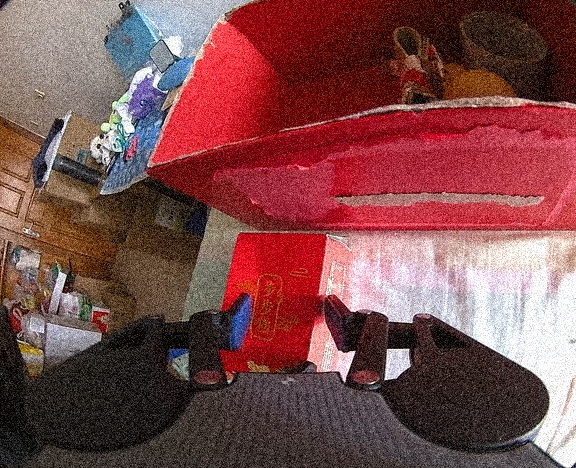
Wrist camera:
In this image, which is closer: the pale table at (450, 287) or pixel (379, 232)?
The pale table at (450, 287)
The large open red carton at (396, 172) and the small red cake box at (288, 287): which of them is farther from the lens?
The small red cake box
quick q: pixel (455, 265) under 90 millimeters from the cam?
No
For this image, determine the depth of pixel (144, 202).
About 1123 millimeters
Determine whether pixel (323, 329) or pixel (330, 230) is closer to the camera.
Pixel (323, 329)
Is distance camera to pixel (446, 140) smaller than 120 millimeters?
Yes
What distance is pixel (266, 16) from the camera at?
About 195 millimeters
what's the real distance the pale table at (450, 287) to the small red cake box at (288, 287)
About 111 millimeters
